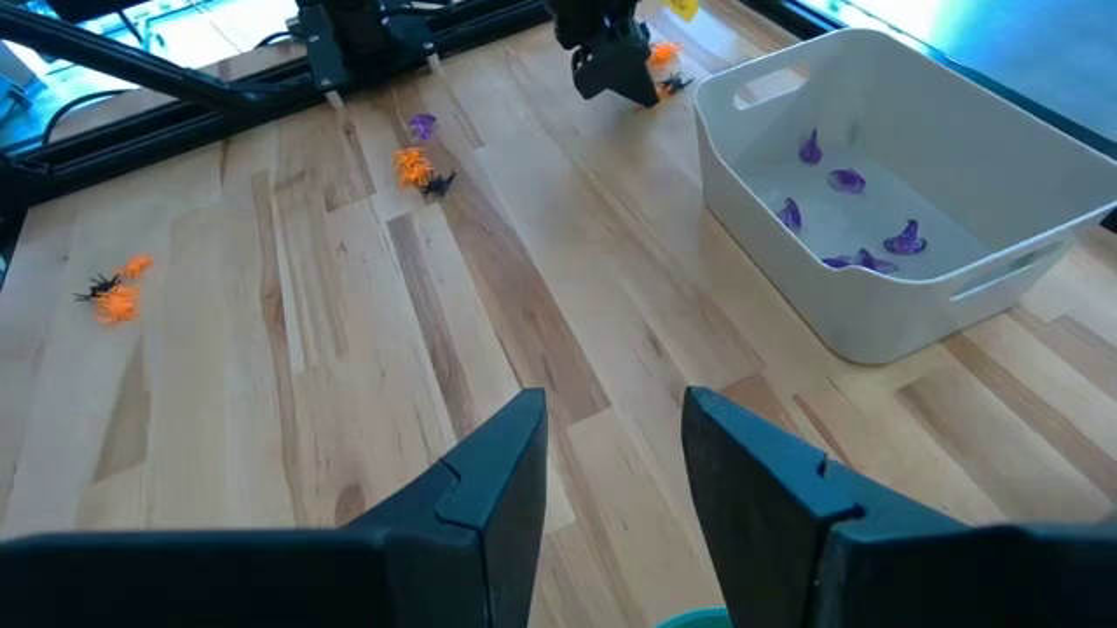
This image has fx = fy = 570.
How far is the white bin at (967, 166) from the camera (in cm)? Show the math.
Real size ≈ 20.3 cm
Opposite edges: (781, 51), (1015, 300)
Size in the image = sqrt((1015 - 781)^2 + (300 - 51)^2) = 342 px
Depth = focal length * real size / size in the image = 570 * 20.3 / 342 = 33.8 cm
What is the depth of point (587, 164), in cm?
45.2
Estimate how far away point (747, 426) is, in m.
0.09
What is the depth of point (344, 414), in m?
0.34
